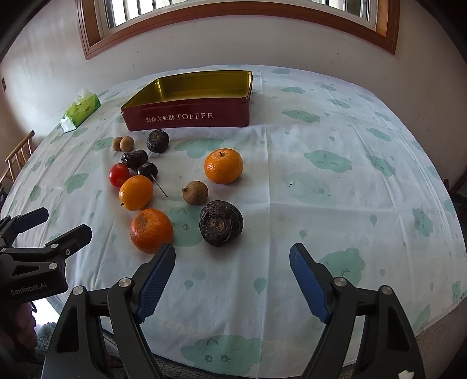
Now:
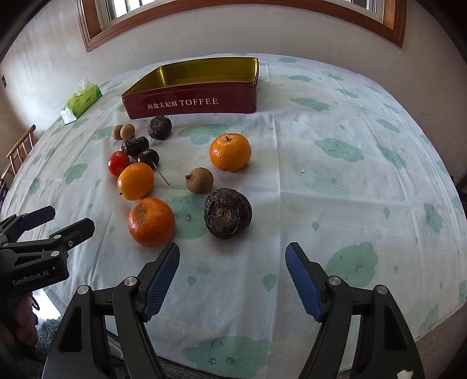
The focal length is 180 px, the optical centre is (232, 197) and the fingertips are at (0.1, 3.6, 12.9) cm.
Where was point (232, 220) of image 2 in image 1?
[225, 229]
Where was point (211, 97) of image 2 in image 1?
[206, 111]
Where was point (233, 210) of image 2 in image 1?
[225, 220]
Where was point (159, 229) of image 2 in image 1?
[159, 237]
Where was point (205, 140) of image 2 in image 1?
[200, 153]
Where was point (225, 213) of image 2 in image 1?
[219, 223]
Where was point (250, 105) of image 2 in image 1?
[243, 120]
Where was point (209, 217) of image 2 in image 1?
[204, 226]
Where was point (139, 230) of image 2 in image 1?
[141, 238]
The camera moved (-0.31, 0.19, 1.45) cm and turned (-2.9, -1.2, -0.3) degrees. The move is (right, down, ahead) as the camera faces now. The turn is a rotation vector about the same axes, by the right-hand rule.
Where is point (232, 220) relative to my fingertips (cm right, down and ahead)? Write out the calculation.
Same point in image 1: (225, 229)
Lens distortion: small
Without the rotation = (225, 229) rotated by (2.9, 1.2, 0.3) degrees = (229, 220)
Disparity in x = 229 − 232 = -3 px, too small to triangulate
Depth ≈ 13.4 cm
Right of the camera = (x − centre x) × depth / focal length = (232 − 232) × 13.4 / 180 = 0.0 cm
Down from the camera = (y − centre y) × depth / focal length = (220 − 197) × 13.4 / 180 = 1.7 cm
Offset = (right, down, depth) − fingertips = (0.0, 1.7, 13.4) − (0.1, 3.6, 12.9) = (-0.1, -1.9, 0.5) cm
Between the fingers? maybe
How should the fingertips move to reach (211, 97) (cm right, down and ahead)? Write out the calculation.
Same point in image 1: (206, 111)
Lens distortion: too large to triangulate
Depth ≈ 23.0 cm
Right of the camera ≈ -3.1 cm
Down from the camera ≈ -14.6 cm
Offset = (right, down, depth) − fingertips = (-3.1, -14.6, 23.0) − (0.1, 3.6, 12.9) = (-3.2, -18.2, 10.1) cm
Between the fingers? no
